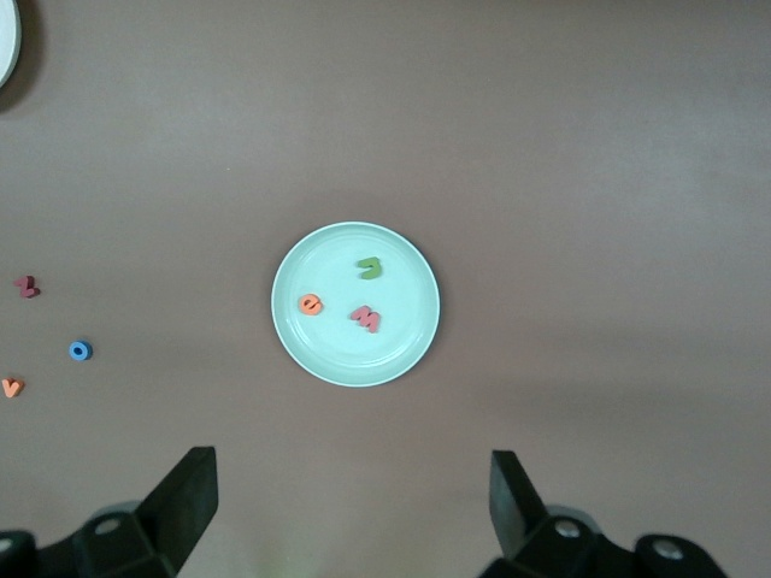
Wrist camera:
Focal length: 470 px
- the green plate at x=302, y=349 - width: 200 millimeters.
